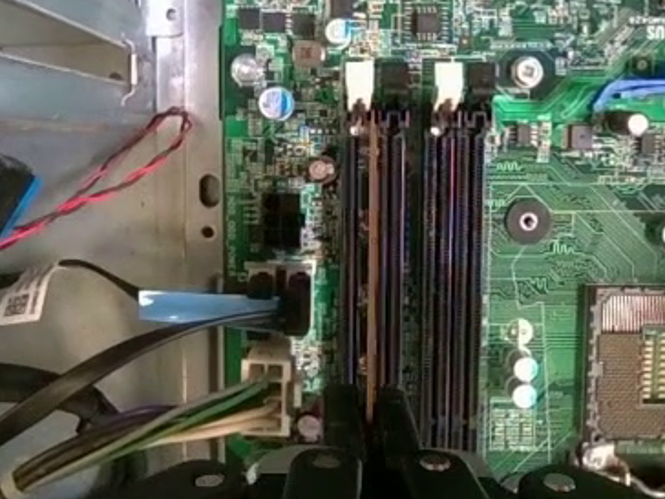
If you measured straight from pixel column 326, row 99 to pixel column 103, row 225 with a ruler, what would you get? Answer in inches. 2.8 inches
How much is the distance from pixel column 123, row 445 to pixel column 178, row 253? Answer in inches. 2.7 inches
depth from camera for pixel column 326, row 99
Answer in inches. 7.3 inches
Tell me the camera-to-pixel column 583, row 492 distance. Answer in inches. 4.2 inches
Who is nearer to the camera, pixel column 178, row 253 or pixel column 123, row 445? pixel column 123, row 445
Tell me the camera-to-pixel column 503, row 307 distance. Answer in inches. 7.7 inches
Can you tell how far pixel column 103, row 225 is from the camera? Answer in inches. 7.9 inches
